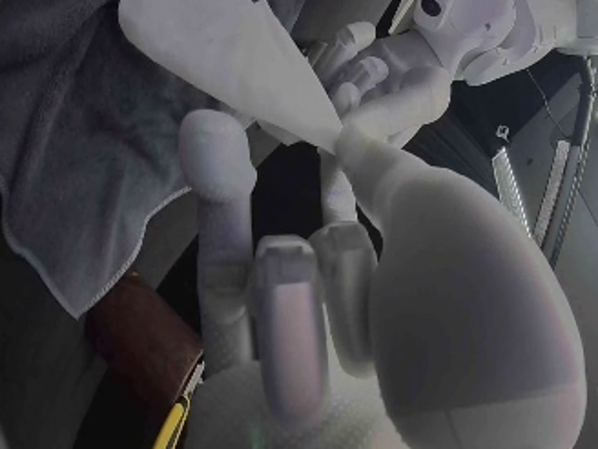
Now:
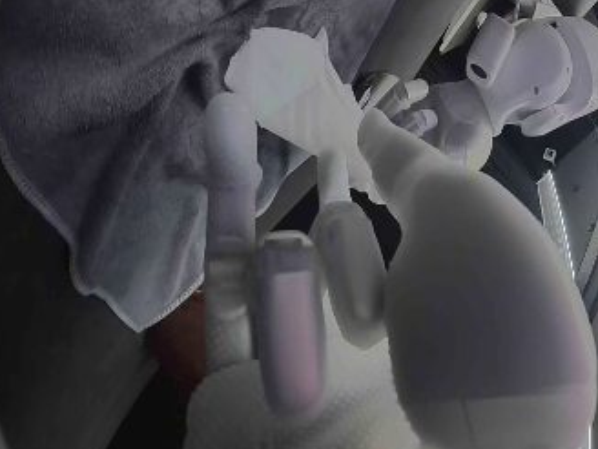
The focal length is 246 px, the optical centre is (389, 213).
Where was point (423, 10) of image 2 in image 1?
out of view
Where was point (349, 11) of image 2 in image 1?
out of view
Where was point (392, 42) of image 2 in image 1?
[328, 9]
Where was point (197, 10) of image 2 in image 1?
out of view
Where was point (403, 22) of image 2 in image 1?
out of view
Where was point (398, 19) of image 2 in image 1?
out of view
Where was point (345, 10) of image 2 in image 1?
out of view
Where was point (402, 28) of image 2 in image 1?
out of view
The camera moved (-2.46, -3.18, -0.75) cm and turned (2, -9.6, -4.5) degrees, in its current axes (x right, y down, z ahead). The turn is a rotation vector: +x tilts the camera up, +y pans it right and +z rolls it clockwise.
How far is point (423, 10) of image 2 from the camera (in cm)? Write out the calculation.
Match in image 1: out of view, so can't triangulate
Depth: about 35.0 cm
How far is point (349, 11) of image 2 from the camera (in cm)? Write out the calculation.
Match in image 1: out of view, so can't triangulate
Depth: about 18.2 cm
